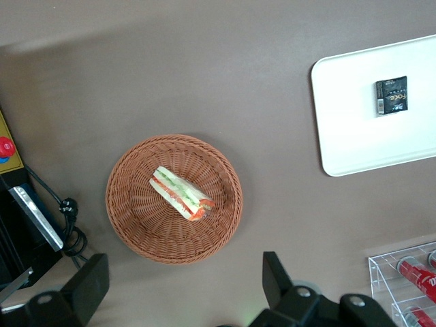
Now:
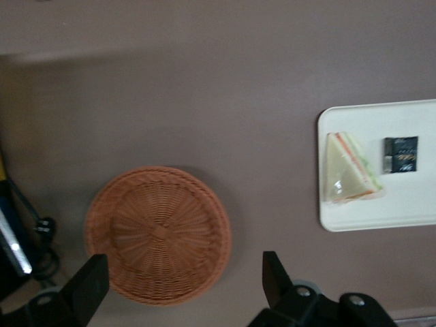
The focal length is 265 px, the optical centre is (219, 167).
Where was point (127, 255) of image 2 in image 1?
[148, 223]
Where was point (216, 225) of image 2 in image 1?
[227, 184]
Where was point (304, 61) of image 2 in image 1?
[292, 16]
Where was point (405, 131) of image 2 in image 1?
[394, 73]
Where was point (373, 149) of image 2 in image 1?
[366, 94]
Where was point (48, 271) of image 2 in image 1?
[77, 248]
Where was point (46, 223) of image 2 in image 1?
[68, 203]
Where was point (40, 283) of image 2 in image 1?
[72, 258]
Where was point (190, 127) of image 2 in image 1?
[190, 95]
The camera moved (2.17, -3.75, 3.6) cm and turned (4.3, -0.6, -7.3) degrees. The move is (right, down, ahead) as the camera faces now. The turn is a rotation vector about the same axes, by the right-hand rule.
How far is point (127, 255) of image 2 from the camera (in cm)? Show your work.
Match in image 1: (148, 223)
Lens distortion: small
With the camera's turn undone = (148, 223) rotated by (-4.3, 0.6, 7.3) degrees = (142, 234)
Shift in y = 234 - 255 = -21 px
Pixels from centre = 234 - 167 = 67 px
Depth = (focal length * move down - pixels from centre * move ahead) / shift = (265 * (-3.75) - 67 * 3.6) / (-21) = (-993.75 - 241.2) / (-21) = -1234.95 / (-21) = 58.8 cm
